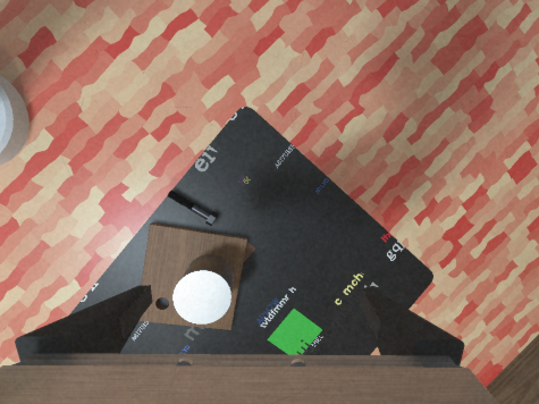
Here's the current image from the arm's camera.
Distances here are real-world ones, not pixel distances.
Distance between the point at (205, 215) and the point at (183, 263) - 0.054 metres
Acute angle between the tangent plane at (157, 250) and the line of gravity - 90 deg
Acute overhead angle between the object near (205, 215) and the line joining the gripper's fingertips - 32 deg
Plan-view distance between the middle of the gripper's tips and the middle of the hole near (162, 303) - 0.110 metres
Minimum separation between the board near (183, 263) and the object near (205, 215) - 0.007 metres
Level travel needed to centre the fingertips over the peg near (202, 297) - 0.058 metres
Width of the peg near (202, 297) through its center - 0.047 metres
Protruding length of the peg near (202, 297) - 0.050 metres
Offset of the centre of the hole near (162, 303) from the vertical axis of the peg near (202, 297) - 0.054 metres
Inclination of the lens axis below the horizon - 83 deg
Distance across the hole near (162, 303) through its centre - 0.013 metres
